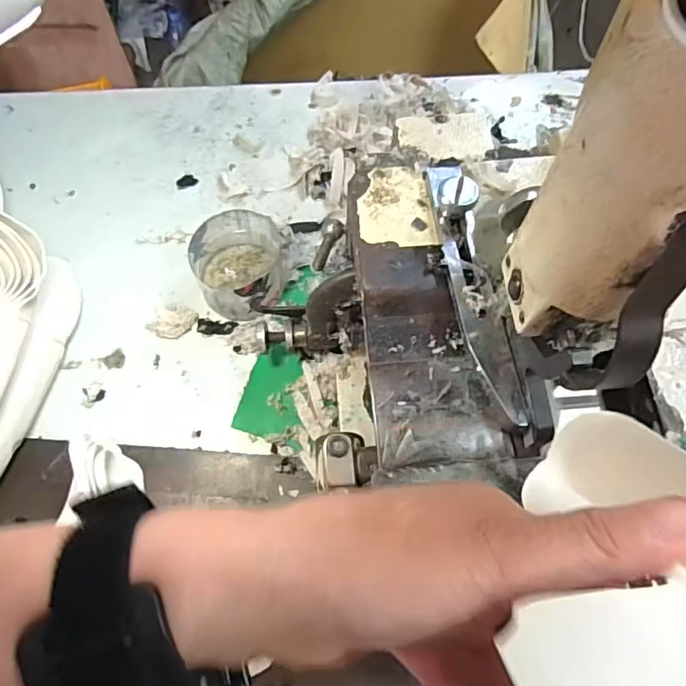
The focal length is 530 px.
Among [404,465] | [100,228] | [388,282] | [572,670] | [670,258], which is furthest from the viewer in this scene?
[100,228]

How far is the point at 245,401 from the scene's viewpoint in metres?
0.391

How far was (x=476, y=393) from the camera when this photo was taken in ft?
0.808

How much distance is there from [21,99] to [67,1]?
2.925 ft

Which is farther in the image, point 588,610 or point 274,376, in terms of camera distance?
point 274,376

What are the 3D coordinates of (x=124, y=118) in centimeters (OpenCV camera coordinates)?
(-21.1, -21.6, 50.5)

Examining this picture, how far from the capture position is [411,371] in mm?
253

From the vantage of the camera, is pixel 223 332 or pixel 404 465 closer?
pixel 404 465

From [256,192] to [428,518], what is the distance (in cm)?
38.6

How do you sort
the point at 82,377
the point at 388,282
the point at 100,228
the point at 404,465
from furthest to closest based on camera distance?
1. the point at 100,228
2. the point at 82,377
3. the point at 388,282
4. the point at 404,465

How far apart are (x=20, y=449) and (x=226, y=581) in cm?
30.6

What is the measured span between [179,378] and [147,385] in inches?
0.98

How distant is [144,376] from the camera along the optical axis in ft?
1.312

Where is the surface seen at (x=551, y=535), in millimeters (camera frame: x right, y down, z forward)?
(55, 51, 142)

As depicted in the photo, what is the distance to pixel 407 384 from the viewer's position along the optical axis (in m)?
0.248

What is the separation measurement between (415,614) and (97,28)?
5.137 feet

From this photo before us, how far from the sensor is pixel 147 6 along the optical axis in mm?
1401

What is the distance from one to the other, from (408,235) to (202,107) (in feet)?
1.088

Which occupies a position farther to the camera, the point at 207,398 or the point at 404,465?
the point at 207,398

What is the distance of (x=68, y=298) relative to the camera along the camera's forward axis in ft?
1.376

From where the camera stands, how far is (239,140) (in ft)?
1.627

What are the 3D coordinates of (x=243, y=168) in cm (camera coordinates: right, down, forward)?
(-9.1, -15.9, 48.2)

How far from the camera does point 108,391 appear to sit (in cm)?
39.2
